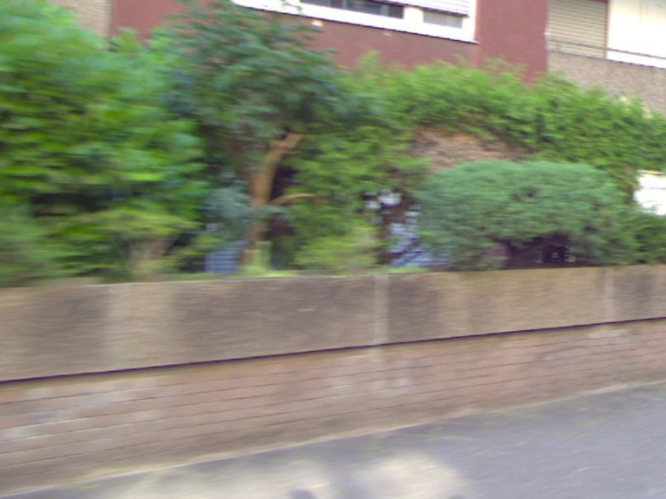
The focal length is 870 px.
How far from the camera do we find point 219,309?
15.4 feet

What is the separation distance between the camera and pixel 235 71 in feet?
17.4

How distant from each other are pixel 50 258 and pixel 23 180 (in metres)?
0.47

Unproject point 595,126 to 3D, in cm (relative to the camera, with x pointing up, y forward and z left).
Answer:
(92, 653, -205)

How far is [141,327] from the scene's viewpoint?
452cm

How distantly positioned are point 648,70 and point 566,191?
619 centimetres

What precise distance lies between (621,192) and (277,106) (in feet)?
7.98

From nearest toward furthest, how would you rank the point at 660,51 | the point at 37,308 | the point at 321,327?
the point at 37,308 < the point at 321,327 < the point at 660,51

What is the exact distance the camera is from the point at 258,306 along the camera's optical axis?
4.82 meters

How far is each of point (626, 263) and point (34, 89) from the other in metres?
4.13

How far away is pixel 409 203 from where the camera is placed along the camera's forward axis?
5.96 meters

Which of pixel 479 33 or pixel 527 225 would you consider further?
pixel 479 33

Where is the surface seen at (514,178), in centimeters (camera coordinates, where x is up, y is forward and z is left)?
(44, 541, -116)

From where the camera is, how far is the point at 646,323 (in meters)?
6.51

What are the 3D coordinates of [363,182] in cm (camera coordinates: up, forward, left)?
(42, 563, -20)

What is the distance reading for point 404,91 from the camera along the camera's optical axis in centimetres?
596

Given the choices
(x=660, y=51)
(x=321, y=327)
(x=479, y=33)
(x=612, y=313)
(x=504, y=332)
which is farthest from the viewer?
(x=660, y=51)

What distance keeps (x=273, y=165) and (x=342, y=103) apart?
83cm

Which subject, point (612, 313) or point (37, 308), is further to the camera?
point (612, 313)

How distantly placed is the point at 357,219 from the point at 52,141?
190 cm

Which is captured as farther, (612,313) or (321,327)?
(612,313)

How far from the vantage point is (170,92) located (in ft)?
18.5

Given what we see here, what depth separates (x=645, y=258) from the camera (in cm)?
660
